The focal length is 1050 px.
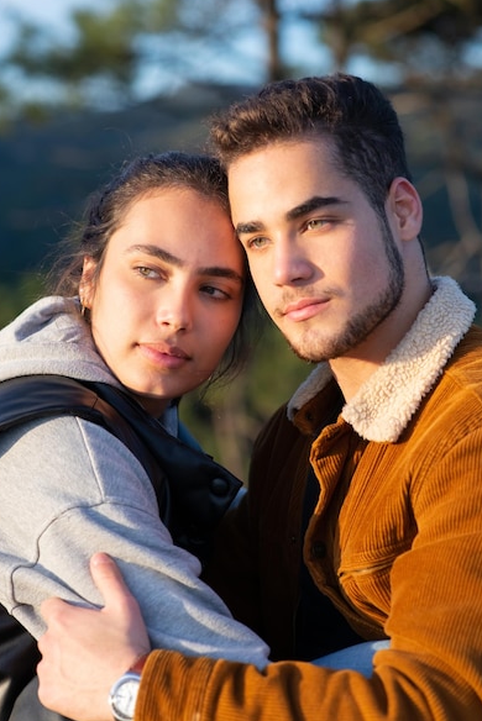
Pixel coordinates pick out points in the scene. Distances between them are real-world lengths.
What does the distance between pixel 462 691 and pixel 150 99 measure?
29.2ft

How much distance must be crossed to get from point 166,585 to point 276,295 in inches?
31.3

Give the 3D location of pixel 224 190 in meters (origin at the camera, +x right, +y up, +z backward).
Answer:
(-0.04, 0.43, -2.68)

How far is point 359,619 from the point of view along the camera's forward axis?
2384 millimetres

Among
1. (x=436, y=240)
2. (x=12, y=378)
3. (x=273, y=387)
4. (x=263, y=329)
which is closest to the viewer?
(x=12, y=378)

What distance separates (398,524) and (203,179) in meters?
1.02

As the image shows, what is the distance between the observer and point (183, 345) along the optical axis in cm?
257

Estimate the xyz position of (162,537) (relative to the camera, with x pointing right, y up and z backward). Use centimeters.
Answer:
(-16, -35, -207)

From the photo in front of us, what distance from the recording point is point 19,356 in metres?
2.38

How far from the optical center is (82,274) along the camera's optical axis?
9.47 ft

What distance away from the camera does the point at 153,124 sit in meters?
19.5

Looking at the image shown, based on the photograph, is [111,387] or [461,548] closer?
[461,548]

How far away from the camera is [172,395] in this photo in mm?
2646

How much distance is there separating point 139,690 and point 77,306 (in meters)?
1.21

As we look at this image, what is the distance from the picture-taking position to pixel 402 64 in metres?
9.94

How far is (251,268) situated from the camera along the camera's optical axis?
2.58m

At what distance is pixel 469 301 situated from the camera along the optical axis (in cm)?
250

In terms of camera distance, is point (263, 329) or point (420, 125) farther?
point (420, 125)

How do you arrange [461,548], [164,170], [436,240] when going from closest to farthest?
[461,548]
[164,170]
[436,240]

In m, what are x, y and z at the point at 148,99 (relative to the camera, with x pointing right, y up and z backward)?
(-0.88, 2.50, -10.05)

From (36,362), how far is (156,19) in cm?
854

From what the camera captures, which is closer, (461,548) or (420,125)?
(461,548)

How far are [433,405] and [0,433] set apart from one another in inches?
36.4
